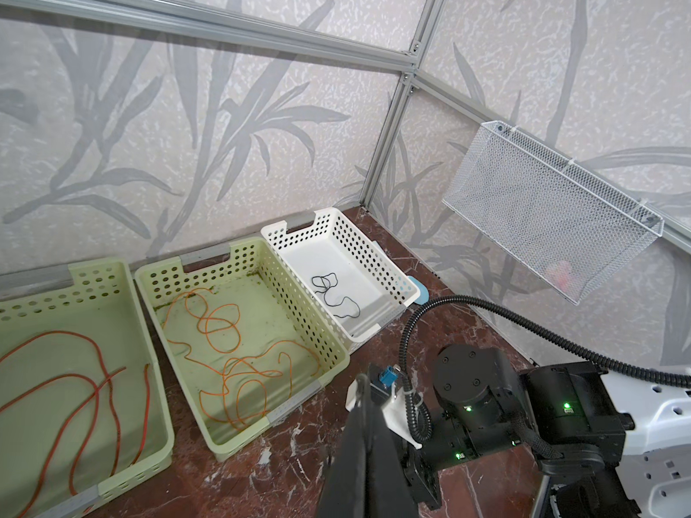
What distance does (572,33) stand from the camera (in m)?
0.503

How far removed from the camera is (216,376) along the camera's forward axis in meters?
0.469

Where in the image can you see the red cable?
(96,391)

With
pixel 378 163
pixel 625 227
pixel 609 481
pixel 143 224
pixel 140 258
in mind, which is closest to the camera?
pixel 609 481

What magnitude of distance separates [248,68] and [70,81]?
0.749 ft

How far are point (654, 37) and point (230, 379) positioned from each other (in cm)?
85.7

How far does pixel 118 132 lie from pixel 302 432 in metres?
0.487

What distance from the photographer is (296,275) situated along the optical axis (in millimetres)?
540

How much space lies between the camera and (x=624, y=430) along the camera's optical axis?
22.5 centimetres

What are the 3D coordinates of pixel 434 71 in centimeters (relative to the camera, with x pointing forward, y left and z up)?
(69.8, -22.0, 43.2)

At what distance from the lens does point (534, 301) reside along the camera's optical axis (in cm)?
69.1

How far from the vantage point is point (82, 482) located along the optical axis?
35.6 cm

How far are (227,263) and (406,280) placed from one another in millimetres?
359

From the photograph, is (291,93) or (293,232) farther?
(293,232)

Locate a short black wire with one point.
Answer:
(328,292)

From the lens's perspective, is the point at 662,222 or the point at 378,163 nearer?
the point at 662,222

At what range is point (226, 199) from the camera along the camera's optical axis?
628 millimetres

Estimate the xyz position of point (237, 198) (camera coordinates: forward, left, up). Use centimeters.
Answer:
(64.5, 23.0, 12.2)

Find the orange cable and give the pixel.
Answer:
(232, 341)

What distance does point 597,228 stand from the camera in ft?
1.555
